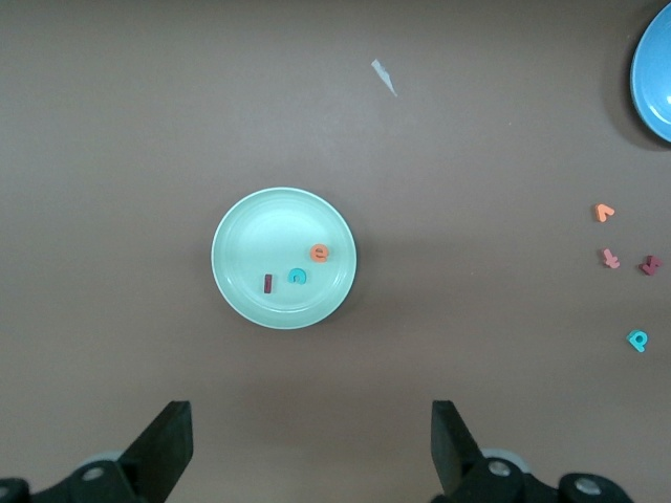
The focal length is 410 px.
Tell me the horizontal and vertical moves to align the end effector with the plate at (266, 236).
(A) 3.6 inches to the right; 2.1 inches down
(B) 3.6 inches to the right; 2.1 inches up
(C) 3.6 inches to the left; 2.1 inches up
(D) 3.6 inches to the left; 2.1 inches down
(C)

